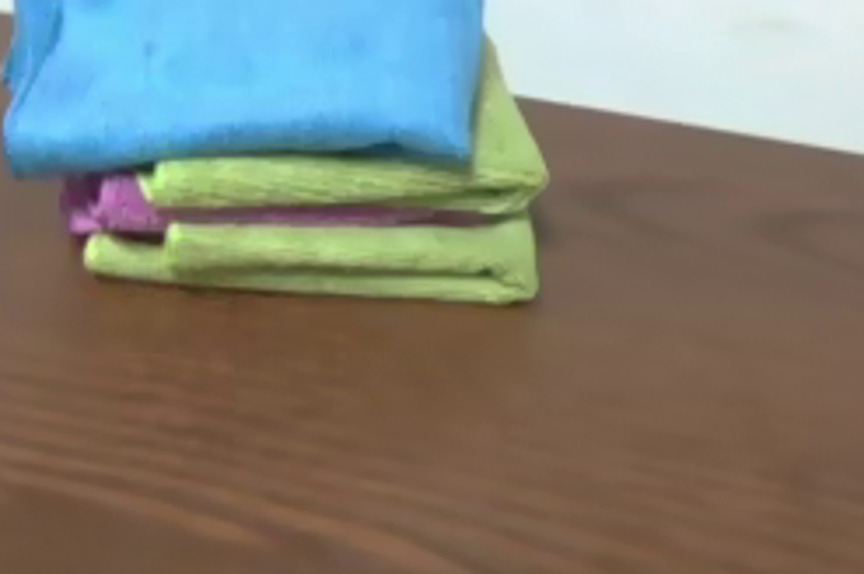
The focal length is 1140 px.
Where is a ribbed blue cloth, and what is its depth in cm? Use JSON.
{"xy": [295, 43], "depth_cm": 40.7}
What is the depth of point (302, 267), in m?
0.41
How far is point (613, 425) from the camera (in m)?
0.39
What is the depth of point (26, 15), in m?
0.42
